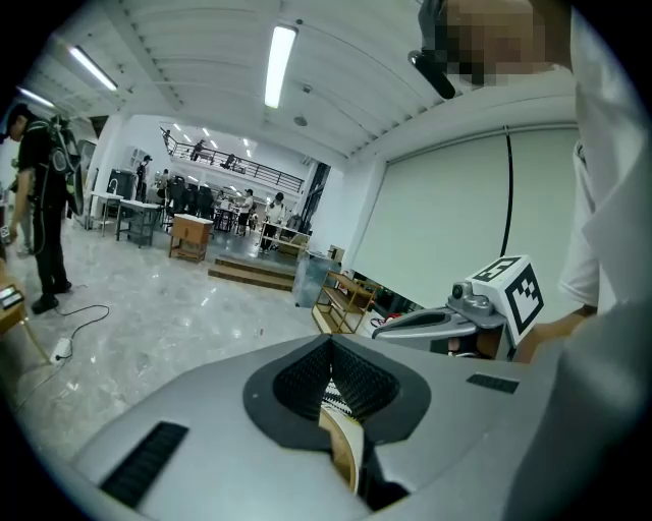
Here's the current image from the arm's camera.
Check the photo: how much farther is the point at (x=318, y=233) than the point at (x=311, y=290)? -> 1.38 m
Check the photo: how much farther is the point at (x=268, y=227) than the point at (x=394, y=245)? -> 1.52 m
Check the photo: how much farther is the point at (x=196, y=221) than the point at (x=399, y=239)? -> 0.37 m
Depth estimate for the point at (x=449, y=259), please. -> 1.14 m
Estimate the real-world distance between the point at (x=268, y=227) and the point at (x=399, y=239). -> 2.70 m
